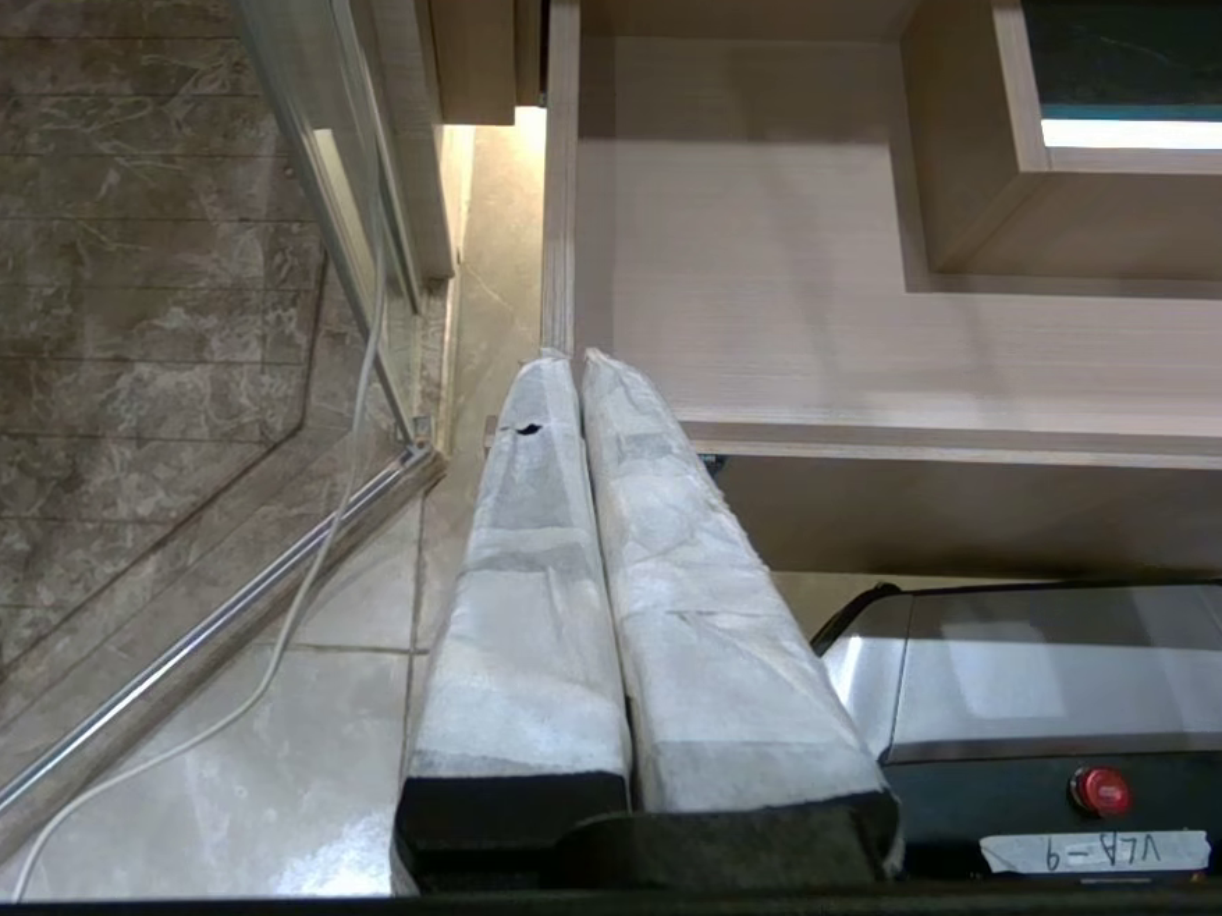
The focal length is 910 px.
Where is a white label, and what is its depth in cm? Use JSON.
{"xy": [1068, 851], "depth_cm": 47.6}
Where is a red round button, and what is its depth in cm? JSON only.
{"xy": [1098, 785], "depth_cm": 47.2}
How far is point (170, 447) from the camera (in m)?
0.780
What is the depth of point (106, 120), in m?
0.908
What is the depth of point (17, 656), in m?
0.715
